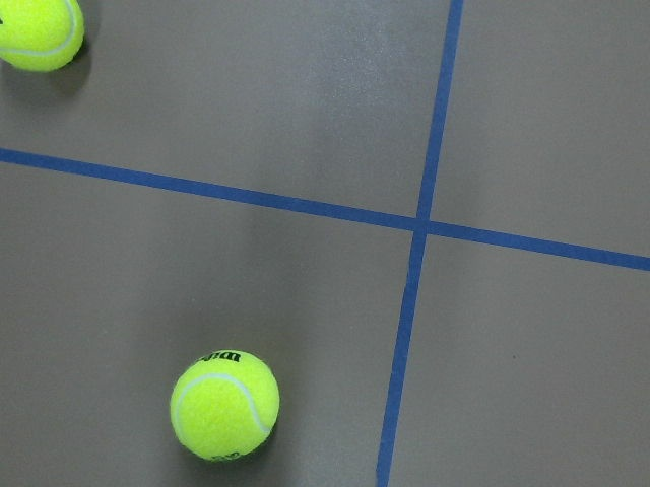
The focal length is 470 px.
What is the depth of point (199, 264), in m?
0.351
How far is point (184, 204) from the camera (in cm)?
35.5
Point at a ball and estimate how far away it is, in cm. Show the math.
Location: (224, 405)
Opposite edges: (224, 350), (224, 460)
Apparent size = 460 - 350 = 110 px
Real size ≈ 6.6 cm
Distance = focal length · real size / apparent size = 470 · 6.6 / 110 = 28.2 cm
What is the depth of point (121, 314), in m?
0.348
